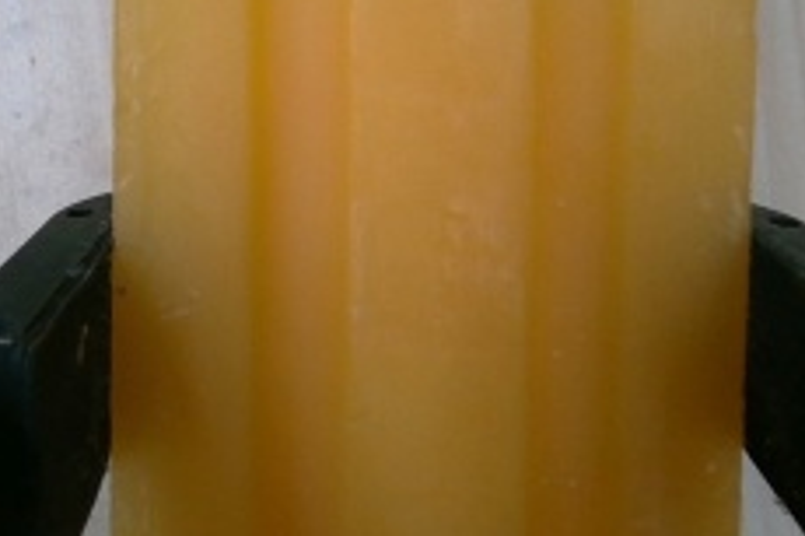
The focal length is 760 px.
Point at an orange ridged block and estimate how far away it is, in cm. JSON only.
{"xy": [435, 232], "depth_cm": 7.8}
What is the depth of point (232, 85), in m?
0.079
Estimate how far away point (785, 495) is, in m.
0.078
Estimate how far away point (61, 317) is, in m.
0.070
